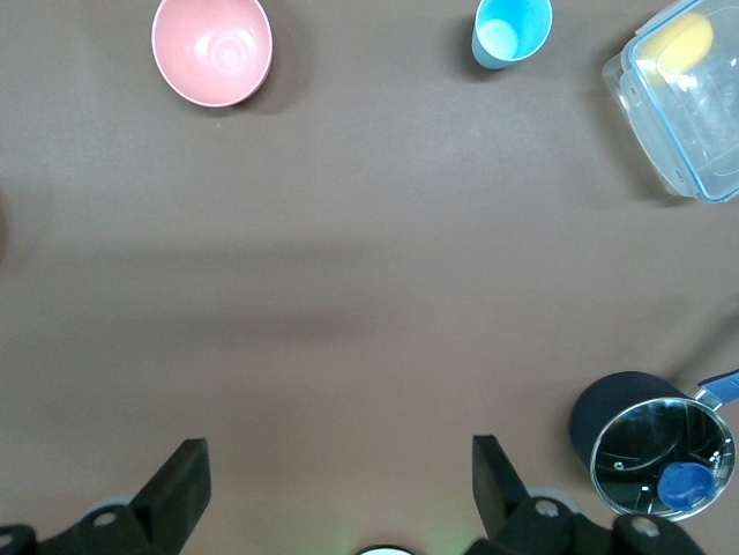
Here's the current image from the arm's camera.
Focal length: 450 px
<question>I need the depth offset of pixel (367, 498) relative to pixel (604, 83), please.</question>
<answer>137 millimetres</answer>
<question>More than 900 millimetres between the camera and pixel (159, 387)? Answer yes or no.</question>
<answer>no</answer>
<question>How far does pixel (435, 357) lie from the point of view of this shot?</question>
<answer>612 millimetres</answer>
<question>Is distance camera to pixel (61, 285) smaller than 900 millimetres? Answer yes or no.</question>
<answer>yes</answer>
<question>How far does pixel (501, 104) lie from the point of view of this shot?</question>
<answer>539 millimetres</answer>
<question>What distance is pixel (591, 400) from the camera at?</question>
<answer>589 millimetres</answer>
